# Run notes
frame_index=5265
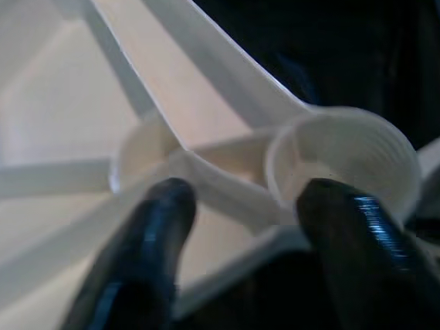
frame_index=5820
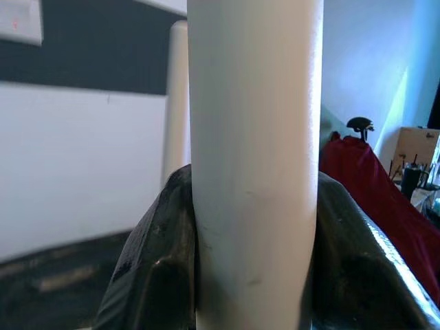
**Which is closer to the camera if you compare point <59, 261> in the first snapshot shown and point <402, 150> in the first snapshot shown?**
point <402, 150> in the first snapshot shown

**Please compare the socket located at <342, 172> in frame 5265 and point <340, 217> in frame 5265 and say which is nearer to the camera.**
point <340, 217> in frame 5265

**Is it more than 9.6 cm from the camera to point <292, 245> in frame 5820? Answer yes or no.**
no

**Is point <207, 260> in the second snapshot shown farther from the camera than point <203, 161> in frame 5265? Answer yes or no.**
no

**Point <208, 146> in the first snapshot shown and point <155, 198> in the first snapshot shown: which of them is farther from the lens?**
point <208, 146> in the first snapshot shown

